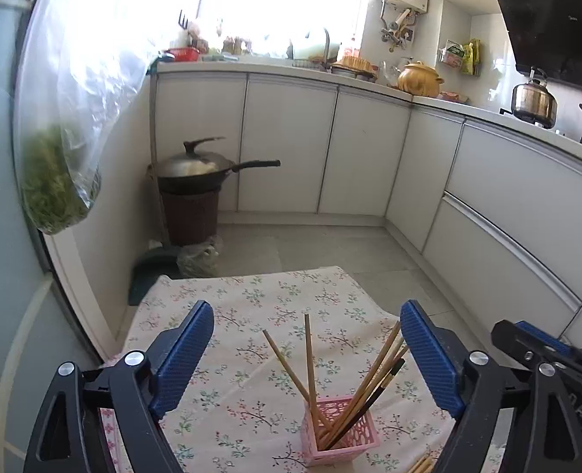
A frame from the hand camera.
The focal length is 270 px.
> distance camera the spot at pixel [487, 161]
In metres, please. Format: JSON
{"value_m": 0.735}
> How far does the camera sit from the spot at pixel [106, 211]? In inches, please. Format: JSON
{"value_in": 25.7}
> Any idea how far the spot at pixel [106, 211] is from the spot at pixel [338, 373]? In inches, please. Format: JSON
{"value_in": 29.0}
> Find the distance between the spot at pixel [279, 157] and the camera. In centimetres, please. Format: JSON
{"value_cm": 119.2}
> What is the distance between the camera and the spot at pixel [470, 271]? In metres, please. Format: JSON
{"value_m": 0.837}
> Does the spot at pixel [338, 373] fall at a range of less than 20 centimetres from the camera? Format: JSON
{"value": false}
